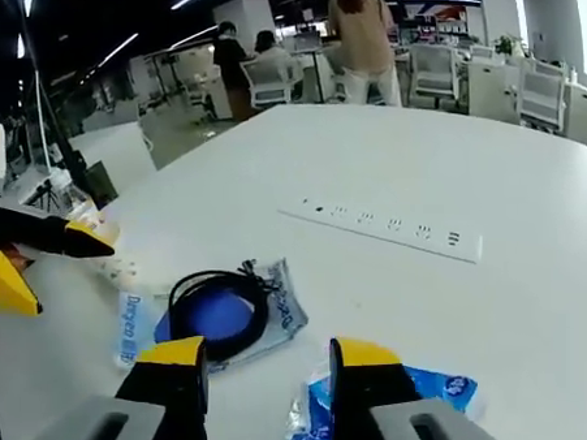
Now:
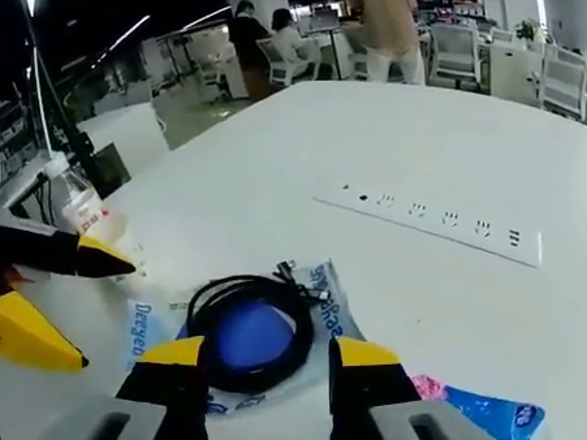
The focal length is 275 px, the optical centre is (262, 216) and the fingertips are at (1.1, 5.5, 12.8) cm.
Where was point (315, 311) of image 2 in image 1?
[270, 297]
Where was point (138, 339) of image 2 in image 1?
[128, 322]
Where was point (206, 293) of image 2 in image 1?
[183, 285]
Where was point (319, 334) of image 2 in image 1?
[273, 315]
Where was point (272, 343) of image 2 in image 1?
[235, 321]
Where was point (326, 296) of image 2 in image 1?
[278, 285]
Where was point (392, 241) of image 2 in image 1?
[340, 244]
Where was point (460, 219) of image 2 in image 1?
[402, 224]
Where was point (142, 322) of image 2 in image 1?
[132, 309]
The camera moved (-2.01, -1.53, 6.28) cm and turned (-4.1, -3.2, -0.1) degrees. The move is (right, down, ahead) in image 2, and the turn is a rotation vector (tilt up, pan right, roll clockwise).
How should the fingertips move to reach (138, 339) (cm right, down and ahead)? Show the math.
Same point in image 1: (128, 322)
Lens distortion: noticeable, but triangulation still works here
With the camera's turn undone = (128, 322) rotated by (4.1, 3.2, 0.1) degrees = (149, 297)
Shift in y = 297 - 339 = -42 px
Pixels from centre = 297 - 216 = 81 px
Depth = (focal length · move down - pixels from centre · move ahead) / shift = (275 · (-1.53) - 81 · 6.28) / (-42) = (-420.75 - 508.68) / (-42) = -929.43 / (-42) = 22.1 cm
Right of the camera ≈ -11.7 cm
Down from the camera ≈ 11.5 cm
From the fingertips = (right, down, depth) - fingertips = (-11.7, 11.5, 22.1) - (1.1, 5.5, 12.8) = (-12.8, 6.0, 9.3) cm
Between the fingers? no
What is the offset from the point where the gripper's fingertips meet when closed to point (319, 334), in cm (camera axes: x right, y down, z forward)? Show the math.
Same point in image 1: (273, 315)
Lens distortion: too large to triangulate
Depth by eye ≈ 19.7 cm
Right of the camera ≈ 4.4 cm
Down from the camera ≈ 9.2 cm
From the fingertips = (right, down, depth) - fingertips = (4.4, 9.2, 19.7) - (1.1, 5.5, 12.8) = (3.3, 3.7, 6.9) cm
Between the fingers? no
